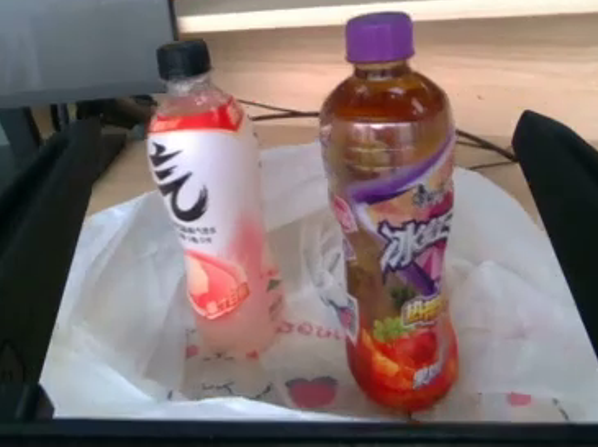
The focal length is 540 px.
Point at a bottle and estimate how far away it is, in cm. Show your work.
Location: (385, 117)
Edges: (333, 212), (451, 211)
Apparent span = √((451 − 333)² + (212 − 211)²) = 118 px
True span ≈ 5.6 cm
Distance = focal length × true span ÷ apparent span = 540 × 5.6 ÷ 118 = 25.6 cm
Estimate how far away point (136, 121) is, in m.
0.784
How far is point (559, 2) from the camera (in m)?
0.432
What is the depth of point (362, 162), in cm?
24.4
